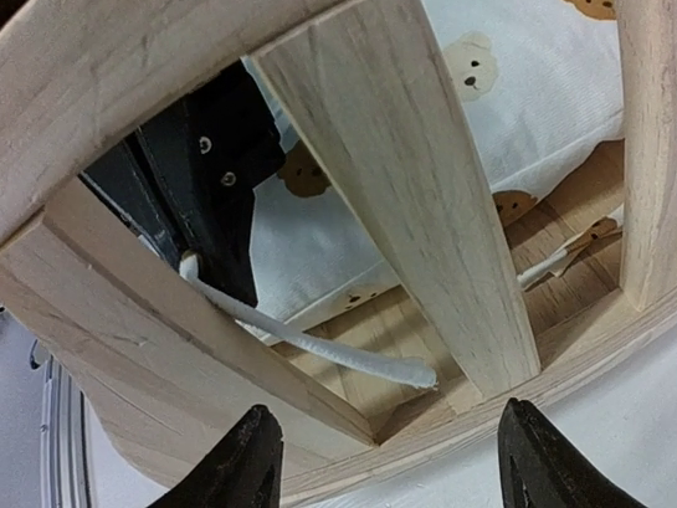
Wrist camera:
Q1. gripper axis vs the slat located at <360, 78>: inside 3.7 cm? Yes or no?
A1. no

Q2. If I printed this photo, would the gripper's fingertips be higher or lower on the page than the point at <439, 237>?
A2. lower

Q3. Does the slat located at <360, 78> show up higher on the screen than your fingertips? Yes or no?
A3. yes

